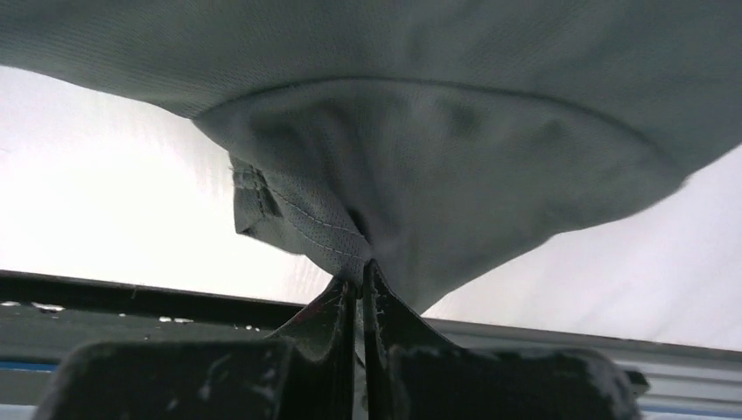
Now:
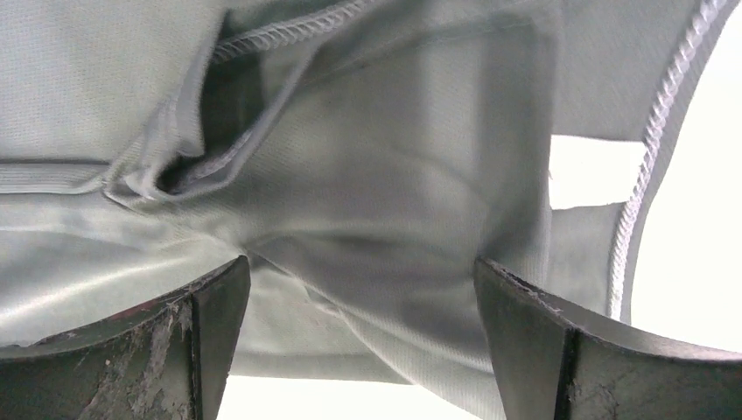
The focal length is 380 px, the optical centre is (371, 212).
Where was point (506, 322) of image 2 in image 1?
on the gripper
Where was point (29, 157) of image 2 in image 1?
out of view
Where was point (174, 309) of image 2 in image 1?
on the gripper
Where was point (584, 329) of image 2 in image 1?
on the gripper
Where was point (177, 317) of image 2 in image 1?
on the gripper
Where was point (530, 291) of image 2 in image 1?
on the gripper
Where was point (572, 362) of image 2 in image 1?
on the gripper
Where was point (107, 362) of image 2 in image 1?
on the gripper
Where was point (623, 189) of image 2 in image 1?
out of view
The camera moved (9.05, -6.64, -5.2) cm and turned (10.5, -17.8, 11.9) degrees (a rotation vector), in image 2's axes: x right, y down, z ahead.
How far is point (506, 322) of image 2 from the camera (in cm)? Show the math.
In image 1: it moves with the camera, so can't triangulate
Depth by eye ≈ 11.5 cm
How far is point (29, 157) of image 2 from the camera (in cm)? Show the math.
In image 1: out of view, so can't triangulate
Depth by eye ≈ 14.4 cm
